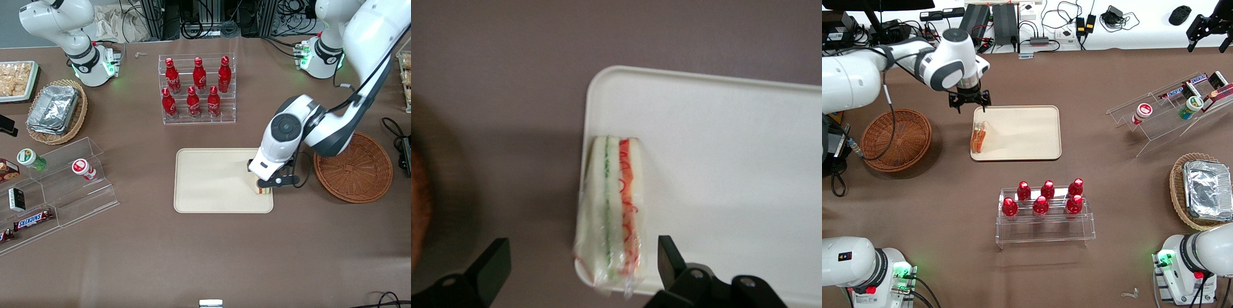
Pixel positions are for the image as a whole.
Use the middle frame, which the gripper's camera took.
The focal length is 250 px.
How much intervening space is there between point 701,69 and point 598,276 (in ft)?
0.775

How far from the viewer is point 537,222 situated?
0.321 meters

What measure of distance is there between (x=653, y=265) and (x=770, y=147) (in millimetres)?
202

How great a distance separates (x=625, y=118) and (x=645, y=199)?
10.0 cm

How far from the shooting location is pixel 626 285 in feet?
0.741

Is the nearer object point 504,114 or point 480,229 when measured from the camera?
point 504,114

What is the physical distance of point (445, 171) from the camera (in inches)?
12.28

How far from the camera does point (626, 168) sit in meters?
0.263

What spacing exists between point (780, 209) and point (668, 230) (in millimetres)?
137

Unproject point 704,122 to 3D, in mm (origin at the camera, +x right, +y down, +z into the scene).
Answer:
(101, -36, 289)

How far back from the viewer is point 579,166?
1.005 ft

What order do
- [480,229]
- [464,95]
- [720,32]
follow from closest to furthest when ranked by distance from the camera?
[720,32] → [464,95] → [480,229]

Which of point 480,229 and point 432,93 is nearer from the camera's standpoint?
point 432,93

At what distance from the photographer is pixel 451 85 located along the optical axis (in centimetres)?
29.5

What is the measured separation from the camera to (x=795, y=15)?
10.49 inches

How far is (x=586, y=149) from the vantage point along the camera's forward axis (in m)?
0.296

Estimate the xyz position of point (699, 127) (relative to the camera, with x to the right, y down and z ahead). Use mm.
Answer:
(94, -31, 290)
